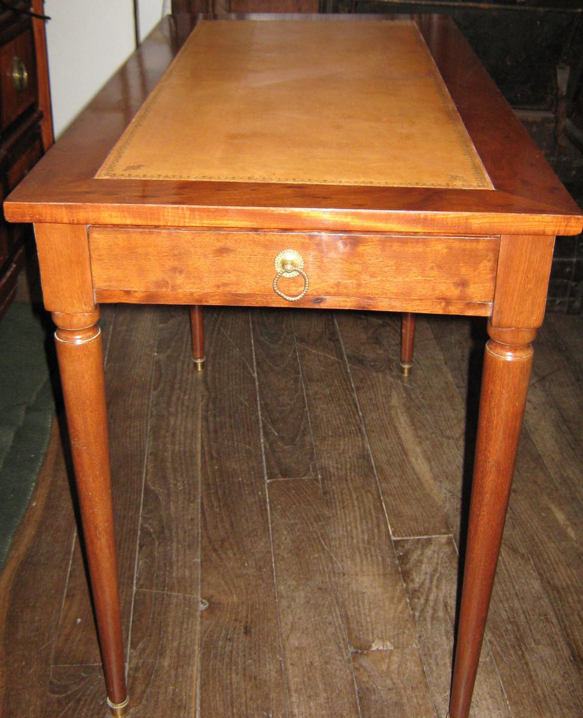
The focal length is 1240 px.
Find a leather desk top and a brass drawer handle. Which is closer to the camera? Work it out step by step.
Leather desk top: pixel (301, 109), depth ≈ 175.0 cm
Brass drawer handle: pixel (289, 270), depth ≈ 150.0 cm
Comparison: 150.0 < 175.0
Closer to the camera: brass drawer handle
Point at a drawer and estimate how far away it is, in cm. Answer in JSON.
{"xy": [321, 270], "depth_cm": 150.0}
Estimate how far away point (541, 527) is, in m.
2.074
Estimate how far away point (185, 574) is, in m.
1.963
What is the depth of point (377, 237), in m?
1.476
